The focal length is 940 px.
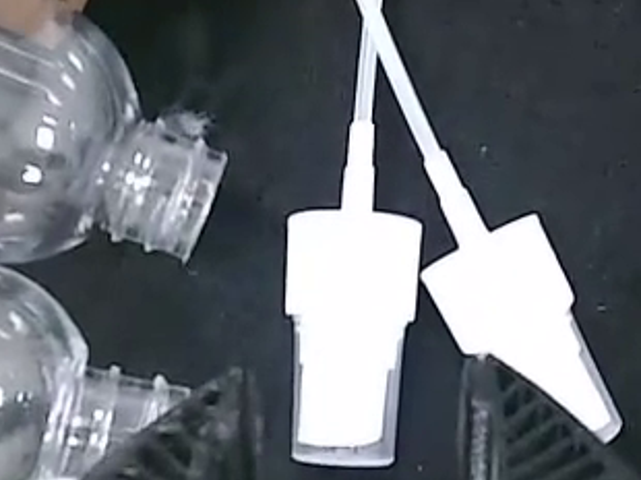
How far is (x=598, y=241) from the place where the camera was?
0.186 m

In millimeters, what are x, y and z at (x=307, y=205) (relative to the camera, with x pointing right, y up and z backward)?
(-2, 6, -174)

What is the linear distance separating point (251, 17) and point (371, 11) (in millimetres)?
24

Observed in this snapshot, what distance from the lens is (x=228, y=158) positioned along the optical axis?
0.173 m

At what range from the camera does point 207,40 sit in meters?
0.177

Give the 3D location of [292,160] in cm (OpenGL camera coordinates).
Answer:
(-0.5, 1.5, -17.5)

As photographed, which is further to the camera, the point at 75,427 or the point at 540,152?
the point at 540,152

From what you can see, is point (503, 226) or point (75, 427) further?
point (503, 226)

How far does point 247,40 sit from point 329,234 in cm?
4.1

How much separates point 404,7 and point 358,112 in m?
0.025

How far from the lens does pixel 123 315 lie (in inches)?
6.38

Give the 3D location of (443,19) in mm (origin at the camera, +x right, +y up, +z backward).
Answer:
(25, 44, -188)

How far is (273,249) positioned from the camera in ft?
0.562

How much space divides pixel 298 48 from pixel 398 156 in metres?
0.028

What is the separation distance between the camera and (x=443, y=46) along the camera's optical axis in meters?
0.187

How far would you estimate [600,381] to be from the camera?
0.589ft

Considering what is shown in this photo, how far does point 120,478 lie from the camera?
0.107m

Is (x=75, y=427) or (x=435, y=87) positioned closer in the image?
(x=75, y=427)

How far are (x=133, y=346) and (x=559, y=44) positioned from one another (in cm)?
10.5

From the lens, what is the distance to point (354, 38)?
183 mm

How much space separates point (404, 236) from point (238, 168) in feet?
0.108
